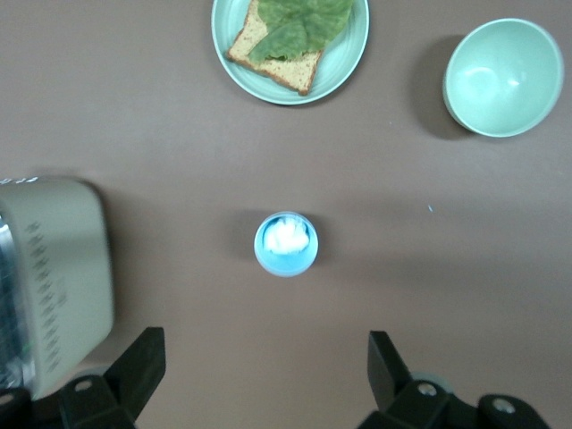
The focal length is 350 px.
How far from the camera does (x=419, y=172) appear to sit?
48.3cm

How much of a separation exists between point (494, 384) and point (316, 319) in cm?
29.5

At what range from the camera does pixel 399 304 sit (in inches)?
20.26

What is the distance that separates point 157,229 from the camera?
1.665 ft

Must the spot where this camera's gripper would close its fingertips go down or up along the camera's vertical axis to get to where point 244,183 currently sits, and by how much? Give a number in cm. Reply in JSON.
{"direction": "up", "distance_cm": 11.2}

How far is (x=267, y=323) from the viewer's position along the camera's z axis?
0.53 metres

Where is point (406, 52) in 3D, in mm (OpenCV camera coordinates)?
(156, -221, 458)

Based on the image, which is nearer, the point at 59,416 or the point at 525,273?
the point at 59,416

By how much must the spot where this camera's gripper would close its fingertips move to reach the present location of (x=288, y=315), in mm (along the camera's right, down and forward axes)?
(9, 84, 359)

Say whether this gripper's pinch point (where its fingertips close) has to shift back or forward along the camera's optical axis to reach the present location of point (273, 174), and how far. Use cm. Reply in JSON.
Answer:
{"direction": "forward", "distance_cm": 32.6}

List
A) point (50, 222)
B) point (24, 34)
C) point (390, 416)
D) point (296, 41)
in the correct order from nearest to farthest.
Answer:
point (390, 416)
point (50, 222)
point (296, 41)
point (24, 34)

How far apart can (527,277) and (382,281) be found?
212mm

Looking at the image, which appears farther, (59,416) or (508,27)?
(508,27)

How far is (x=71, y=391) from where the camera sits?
103mm

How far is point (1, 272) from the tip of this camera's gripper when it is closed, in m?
0.32

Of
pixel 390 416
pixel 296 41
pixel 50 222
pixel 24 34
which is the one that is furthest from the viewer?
pixel 24 34

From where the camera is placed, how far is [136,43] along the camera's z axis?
466mm

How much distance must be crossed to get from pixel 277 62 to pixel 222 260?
284 millimetres

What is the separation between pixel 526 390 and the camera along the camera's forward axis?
530 millimetres

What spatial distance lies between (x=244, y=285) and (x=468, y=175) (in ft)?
1.17

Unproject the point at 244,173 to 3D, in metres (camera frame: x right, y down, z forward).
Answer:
(-0.063, -0.063, 0.491)

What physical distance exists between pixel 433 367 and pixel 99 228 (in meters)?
0.54

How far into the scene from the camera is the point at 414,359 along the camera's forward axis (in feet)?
1.73

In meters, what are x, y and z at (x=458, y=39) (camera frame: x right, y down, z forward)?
(0.225, -0.236, 0.454)

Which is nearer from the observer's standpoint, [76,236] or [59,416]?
[59,416]

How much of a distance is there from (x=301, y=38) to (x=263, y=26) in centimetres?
5.3

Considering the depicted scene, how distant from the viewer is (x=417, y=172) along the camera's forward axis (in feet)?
1.58
